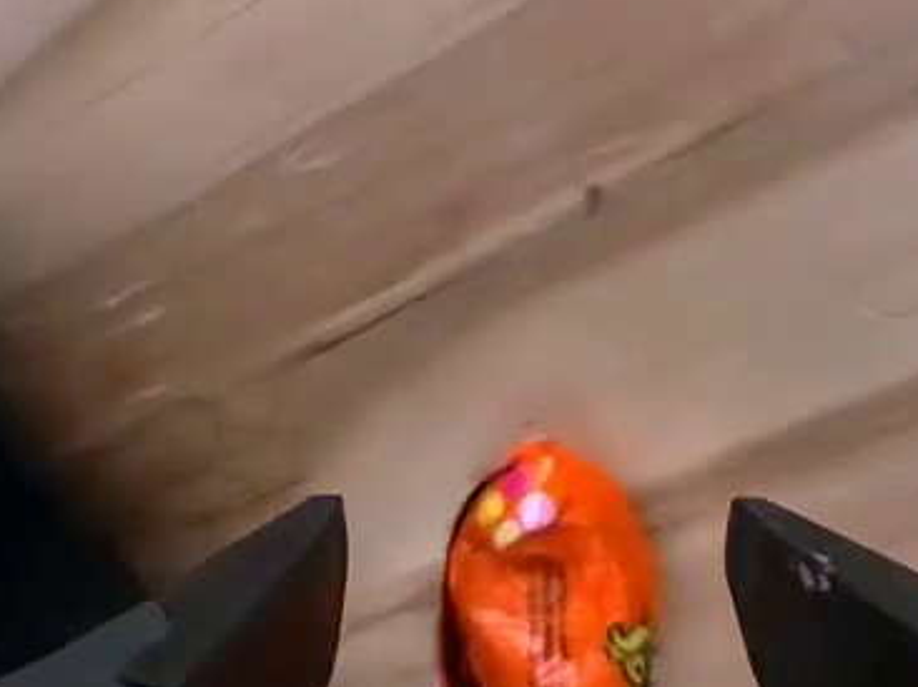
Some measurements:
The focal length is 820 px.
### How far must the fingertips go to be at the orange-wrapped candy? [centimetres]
0.9 cm

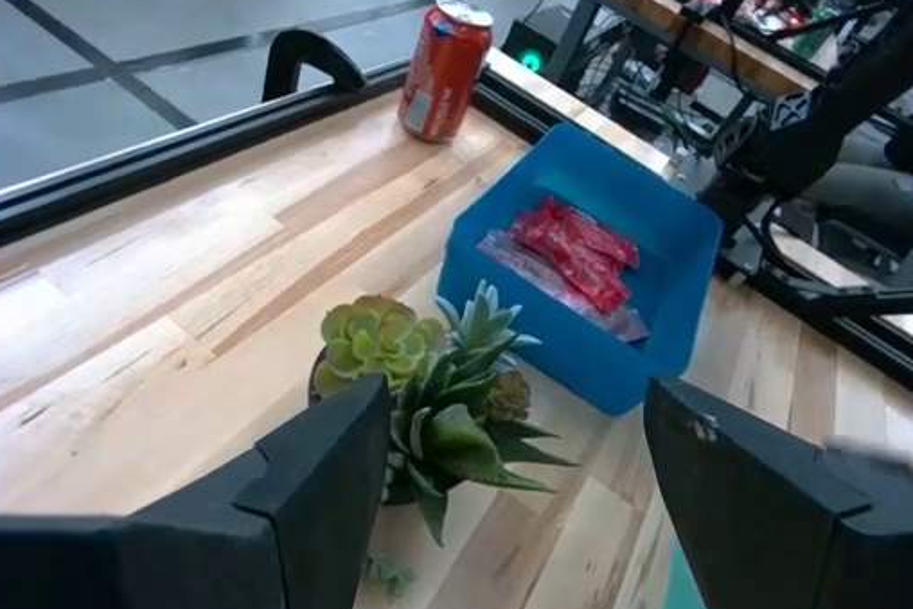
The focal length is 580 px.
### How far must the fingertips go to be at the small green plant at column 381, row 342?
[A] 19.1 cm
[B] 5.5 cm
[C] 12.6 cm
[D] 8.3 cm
A

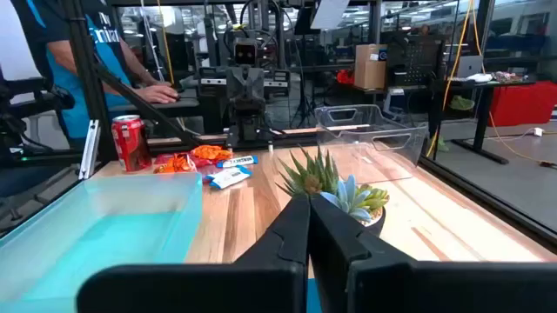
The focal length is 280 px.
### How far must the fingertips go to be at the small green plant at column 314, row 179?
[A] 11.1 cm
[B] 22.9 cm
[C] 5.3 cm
B

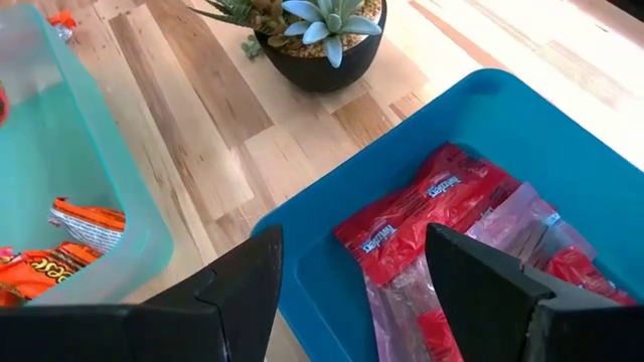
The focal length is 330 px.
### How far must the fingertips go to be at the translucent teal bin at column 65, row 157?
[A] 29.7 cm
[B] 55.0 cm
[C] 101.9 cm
A

